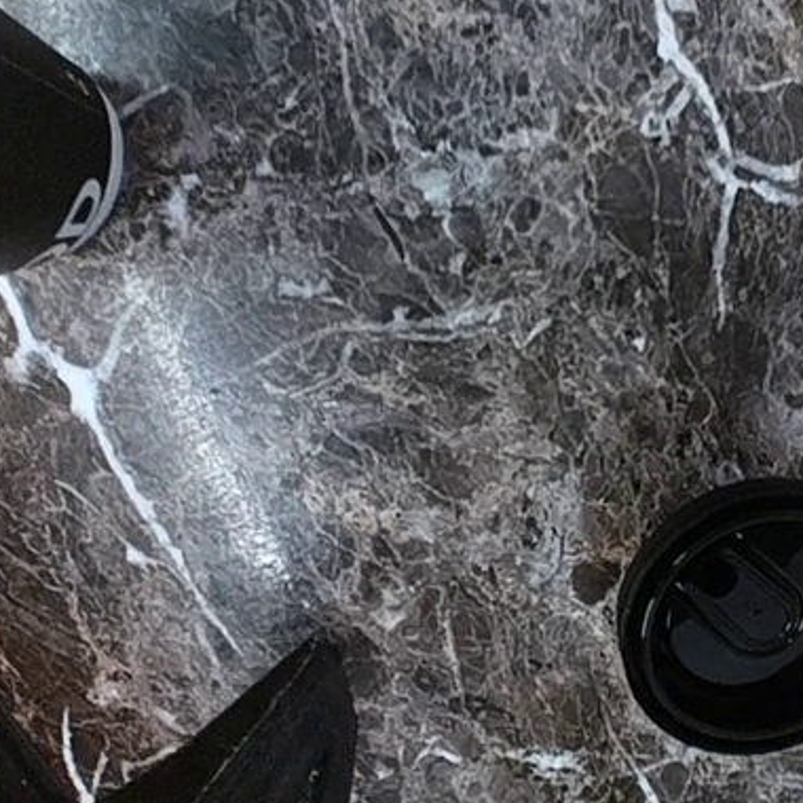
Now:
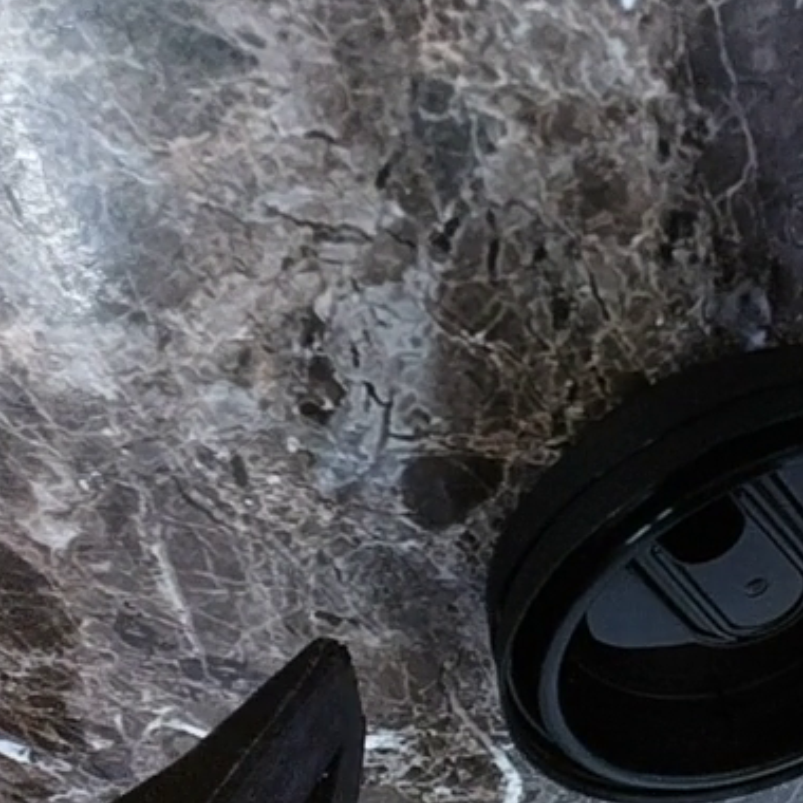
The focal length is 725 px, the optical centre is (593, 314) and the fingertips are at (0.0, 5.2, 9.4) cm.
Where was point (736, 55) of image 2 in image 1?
[694, 360]
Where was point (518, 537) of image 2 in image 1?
[629, 592]
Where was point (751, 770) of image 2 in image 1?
[782, 728]
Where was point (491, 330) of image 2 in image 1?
[606, 498]
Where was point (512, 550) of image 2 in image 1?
[627, 599]
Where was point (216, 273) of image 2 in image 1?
[483, 482]
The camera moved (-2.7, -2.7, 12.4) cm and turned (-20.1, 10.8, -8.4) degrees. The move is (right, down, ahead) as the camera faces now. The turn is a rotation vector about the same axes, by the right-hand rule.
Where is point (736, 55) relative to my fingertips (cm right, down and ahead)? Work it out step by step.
Match in image 1: (694, 360)
Lens distortion: large, but it has little effect on this depth
Without the rotation = (694, 360) rotated by (20.1, -10.8, 8.4) degrees = (568, 105)
Parallax in x = 568 - 736 = -168 px
Pixels from centre = 568 - 593 = -25 px
Depth = (focal length * move right - pixels from centre * move ahead) / parallax = (725 * (-2.7) - (-25) * 12.4) / (-168) = (-1957.5 - (-310)) / (-168) = -1647.5 / (-168) = 9.8 cm
Right of the camera ≈ 2.1 cm
Down from the camera ≈ -3.7 cm
From the fingertips = (right, down, depth) - fingertips = (2.1, -3.7, 9.8) - (0.0, 5.2, 9.4) = (2.1, -8.9, 0.4) cm
Between the fingers? no
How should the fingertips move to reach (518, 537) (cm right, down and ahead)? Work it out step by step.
Match in image 1: (629, 592)
Lens distortion: too large to triangulate
Estimated depth ≈ 10.3 cm
Right of the camera = (x - centre x) * depth / focal length = (518 - 593) * 10.3 / 725 = -1.1 cm
Down from the camera = (y - centre y) * depth / focal length = (537 - 314) * 10.3 / 725 = 3.2 cm
From the fingertips = (right, down, depth) - fingertips = (-1.1, 3.2, 10.3) - (0.0, 5.2, 9.4) = (-1.1, -2.0, 0.9) cm
Between the fingers? no
